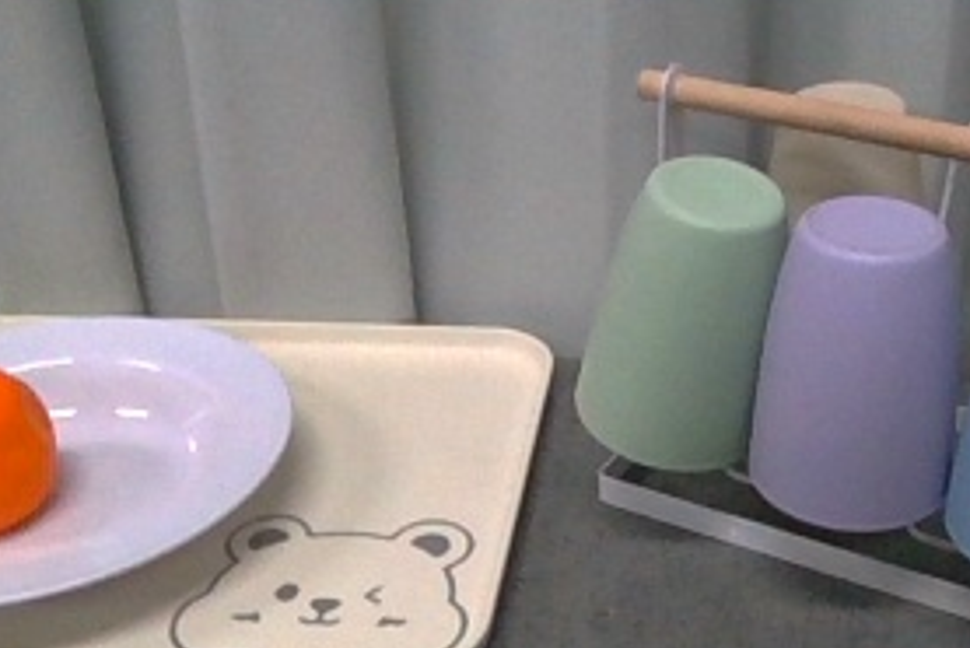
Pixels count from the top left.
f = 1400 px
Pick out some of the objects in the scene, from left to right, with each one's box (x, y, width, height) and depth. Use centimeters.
green cup: [574, 158, 214, 315], 52.8 cm
purple cup: [749, 196, 210, 336], 48.3 cm

